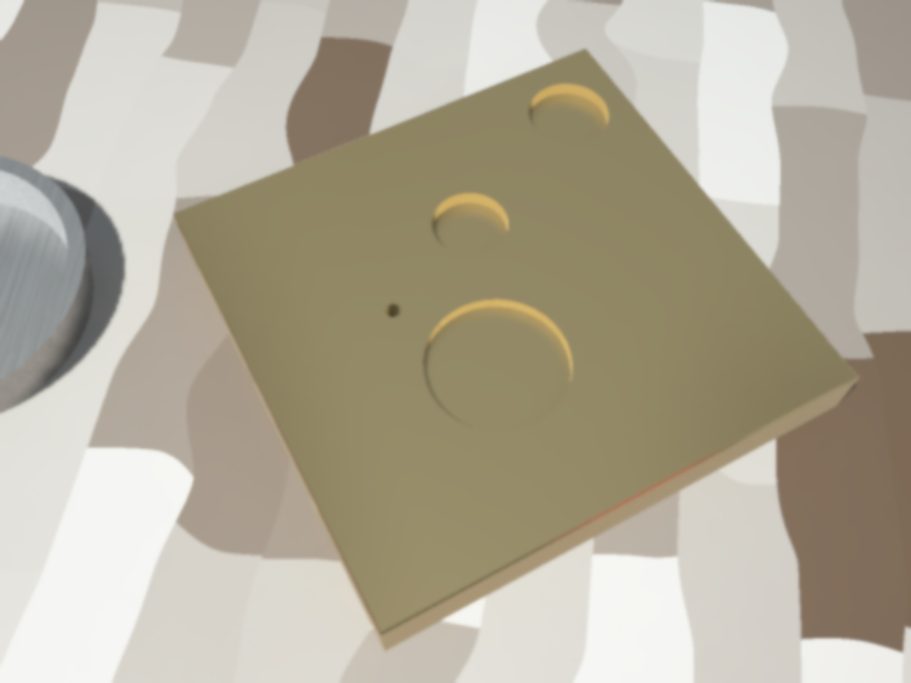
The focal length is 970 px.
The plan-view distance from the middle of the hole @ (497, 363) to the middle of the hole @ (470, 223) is 2 inches.
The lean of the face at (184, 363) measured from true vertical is 90 deg.
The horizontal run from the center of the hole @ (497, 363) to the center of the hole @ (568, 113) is 3 inches.
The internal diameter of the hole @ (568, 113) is 1 inch.
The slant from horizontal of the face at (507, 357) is 0 deg.
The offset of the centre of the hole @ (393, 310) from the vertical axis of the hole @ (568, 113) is 3 inches.
